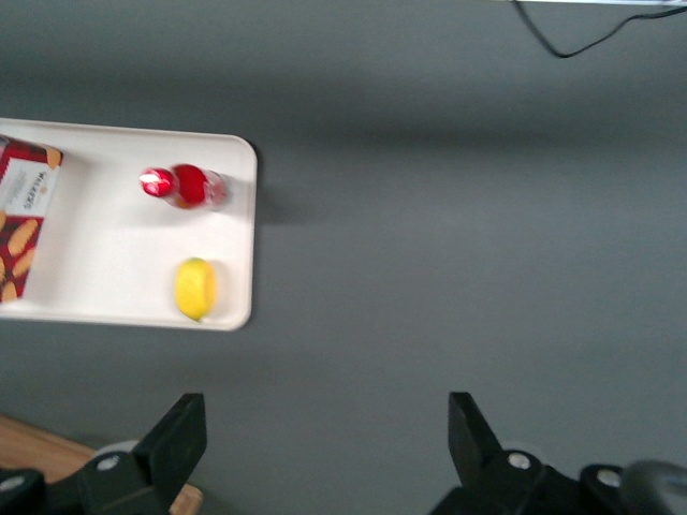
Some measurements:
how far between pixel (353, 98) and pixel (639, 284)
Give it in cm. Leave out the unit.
50.3
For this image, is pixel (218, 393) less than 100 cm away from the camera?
Yes
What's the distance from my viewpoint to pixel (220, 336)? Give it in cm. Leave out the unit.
59.0
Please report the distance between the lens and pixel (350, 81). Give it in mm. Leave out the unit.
573
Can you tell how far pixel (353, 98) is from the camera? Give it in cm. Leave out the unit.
57.5
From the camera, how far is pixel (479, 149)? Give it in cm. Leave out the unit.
58.7
